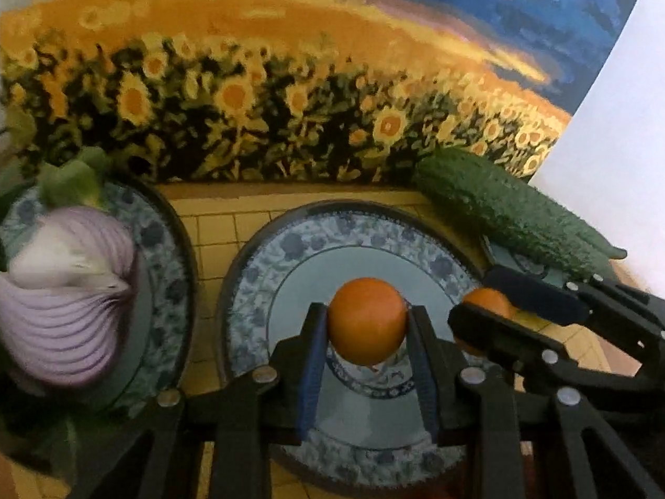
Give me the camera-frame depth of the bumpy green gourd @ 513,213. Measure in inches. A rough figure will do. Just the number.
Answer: 9
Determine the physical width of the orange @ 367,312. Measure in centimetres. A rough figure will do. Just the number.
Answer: 3
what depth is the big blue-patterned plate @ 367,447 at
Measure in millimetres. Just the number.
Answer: 130
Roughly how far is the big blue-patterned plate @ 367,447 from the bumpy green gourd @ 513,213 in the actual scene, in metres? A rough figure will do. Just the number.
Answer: 0.18
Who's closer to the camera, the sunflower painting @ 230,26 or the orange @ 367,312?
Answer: orange
